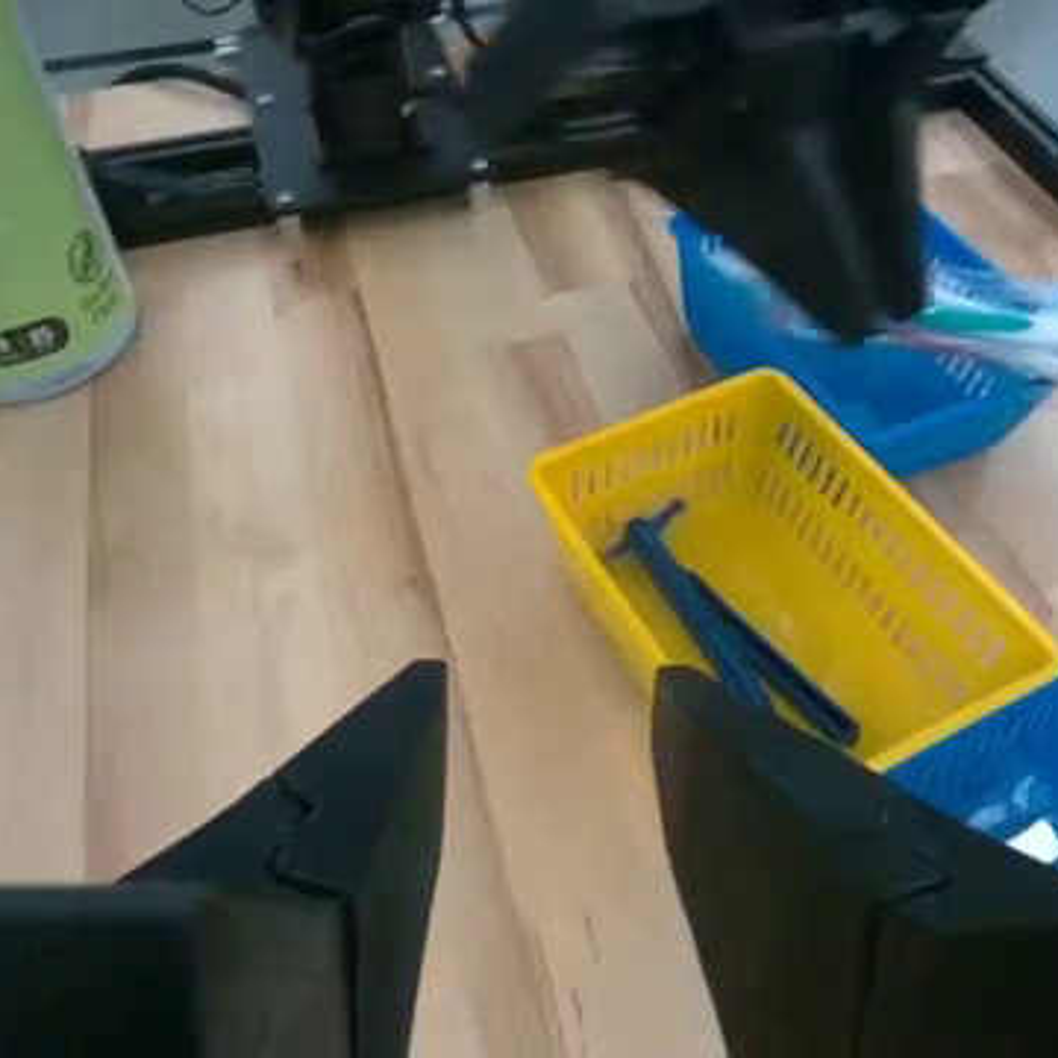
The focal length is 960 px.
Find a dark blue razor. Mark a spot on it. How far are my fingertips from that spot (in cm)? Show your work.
Where the fingertips would meet: pixel (572, 695), depth: about 10.9 cm
Dark blue razor: pixel (736, 636), depth: about 35.0 cm
Forward = object depth - fingertip depth = 35.0 - 10.9 = 24.1 cm
Right of the fingertips: about 8.4 cm
Down from the fingertips: about 1.9 cm
Total distance = sqrt(forward^2 + right^2 + down^2) = sqrt(24.1^2 + 8.4^2 + 1.9^2) = 25.6 cm
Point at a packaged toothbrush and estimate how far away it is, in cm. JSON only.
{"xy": [1021, 310], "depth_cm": 37.1}
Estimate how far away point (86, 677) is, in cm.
36.1
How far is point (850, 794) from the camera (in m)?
0.073
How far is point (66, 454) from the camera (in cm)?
43.0
